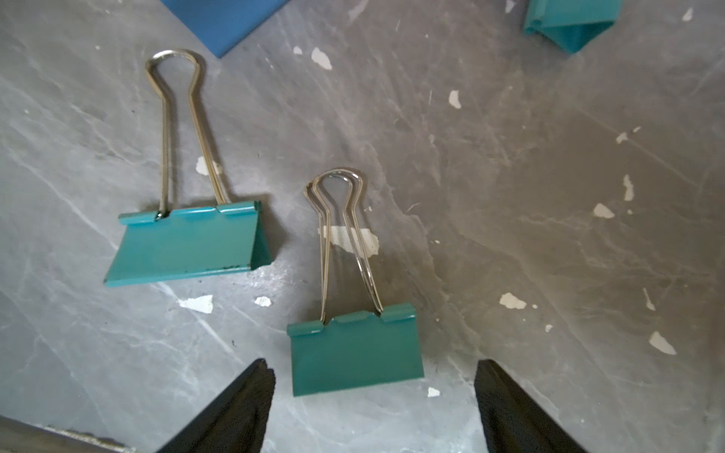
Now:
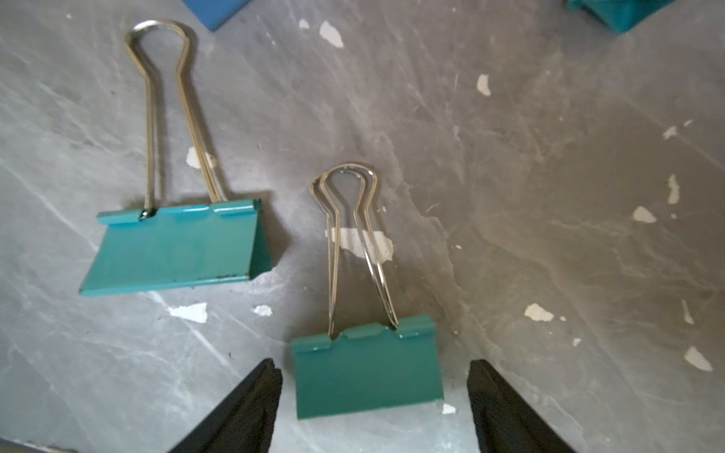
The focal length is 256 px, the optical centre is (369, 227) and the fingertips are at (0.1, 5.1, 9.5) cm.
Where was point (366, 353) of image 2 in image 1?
[354, 336]
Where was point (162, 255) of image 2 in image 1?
[174, 250]
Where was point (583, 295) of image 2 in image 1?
[553, 284]
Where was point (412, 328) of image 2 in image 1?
[395, 314]
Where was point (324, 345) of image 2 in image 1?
[317, 329]
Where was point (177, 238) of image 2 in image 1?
[187, 235]
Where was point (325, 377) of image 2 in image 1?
[318, 358]
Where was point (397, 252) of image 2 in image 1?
[382, 247]
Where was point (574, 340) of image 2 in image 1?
[546, 326]
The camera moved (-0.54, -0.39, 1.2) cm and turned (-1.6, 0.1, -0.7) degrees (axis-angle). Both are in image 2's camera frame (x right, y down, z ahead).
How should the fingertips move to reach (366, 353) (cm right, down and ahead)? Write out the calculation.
Match in image 1: (354, 336)
Lens distortion: small
Corrected for the turn = (354, 336) rotated by (1.6, -0.1, 0.7) degrees = (352, 327)
Shift in y = 327 - 353 = -26 px
Pixels from centre = 327 - 227 = 100 px
Depth = (focal length · move down - pixels from centre · move ahead) / shift = (256 · (-0.39) - 100 · 1.2) / (-26) = (-99.84 - 120) / (-26) = -219.84 / (-26) = 8.5 cm
Right of the camera ≈ -0.1 cm
Down from the camera ≈ 3.9 cm
From the fingertips = (right, down, depth) - fingertips = (-0.1, 3.9, 8.5) - (0.1, 5.1, 9.5) = (-0.2, -1.2, -1.0) cm
Would closing now pinch that exact spot? maybe
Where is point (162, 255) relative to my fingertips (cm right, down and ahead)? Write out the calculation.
Match in image 1: (174, 250)
Lens distortion: small
Corrected for the turn = (174, 250) rotated by (1.6, -0.1, 0.7) degrees = (173, 240)
Shift in y = 240 - 255 = -15 px
Pixels from centre = 240 - 227 = 13 px
Depth = (focal length · move down - pixels from centre · move ahead) / shift = (256 · (-0.39) - 13 · 1.2) / (-15) = (-99.84 - 15.6) / (-15) = -115.44 / (-15) = 7.7 cm
Right of the camera = (x - centre x) · depth / focal length = (162 - 369) · 7.7 / 256 = -6.2 cm
Down from the camera = (y - centre y) · depth / focal length = (255 - 227) · 7.7 / 256 = 0.8 cm
From the fingertips = (right, down, depth) - fingertips = (-6.2, 0.8, 7.7) - (0.1, 5.1, 9.5) = (-6.3, -4.3, -1.8) cm
Would closing now pinch that exact spot? no
